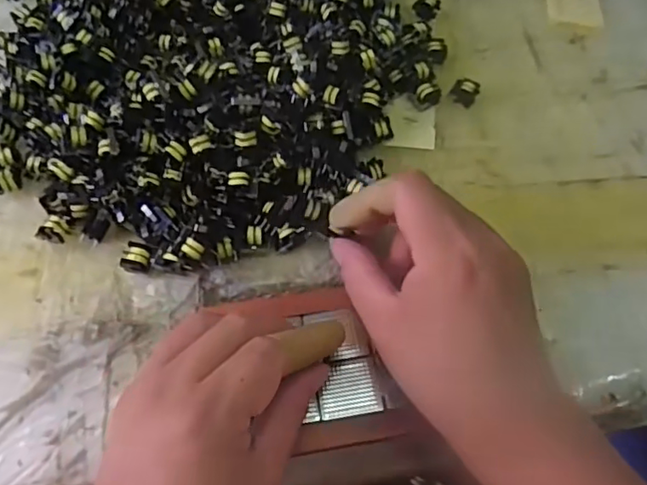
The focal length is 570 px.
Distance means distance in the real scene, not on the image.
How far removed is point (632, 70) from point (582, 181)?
0.111 metres

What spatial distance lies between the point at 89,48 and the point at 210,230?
0.455ft

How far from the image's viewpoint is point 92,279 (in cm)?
28.3

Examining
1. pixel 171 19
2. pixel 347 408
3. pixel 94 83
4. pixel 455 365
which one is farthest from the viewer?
pixel 171 19

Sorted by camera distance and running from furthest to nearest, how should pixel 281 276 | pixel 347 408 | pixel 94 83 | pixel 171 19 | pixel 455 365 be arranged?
1. pixel 171 19
2. pixel 94 83
3. pixel 281 276
4. pixel 347 408
5. pixel 455 365

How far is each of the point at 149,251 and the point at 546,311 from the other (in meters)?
0.200

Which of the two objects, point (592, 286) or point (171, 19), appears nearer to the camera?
point (592, 286)

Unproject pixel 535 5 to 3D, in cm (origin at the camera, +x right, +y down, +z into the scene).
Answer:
(15.1, -16.9, 40.9)

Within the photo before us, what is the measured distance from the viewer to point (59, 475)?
245 mm

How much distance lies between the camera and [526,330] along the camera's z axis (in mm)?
232

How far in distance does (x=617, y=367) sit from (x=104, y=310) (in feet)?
0.819

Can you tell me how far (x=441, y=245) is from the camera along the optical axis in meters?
0.224

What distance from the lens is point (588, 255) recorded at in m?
0.301

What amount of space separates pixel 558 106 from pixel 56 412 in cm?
32.9

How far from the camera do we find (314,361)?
24.2cm

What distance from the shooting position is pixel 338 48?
1.052ft

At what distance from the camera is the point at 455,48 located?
376 mm

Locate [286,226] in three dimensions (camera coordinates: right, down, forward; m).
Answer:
(-0.018, -0.008, 0.285)

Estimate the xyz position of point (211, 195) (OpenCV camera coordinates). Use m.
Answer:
(-0.055, -0.023, 0.284)

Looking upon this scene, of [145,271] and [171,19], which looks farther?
[171,19]

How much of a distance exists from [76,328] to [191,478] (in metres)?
0.119

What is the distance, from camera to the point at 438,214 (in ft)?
0.746

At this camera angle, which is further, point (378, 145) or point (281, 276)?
point (378, 145)
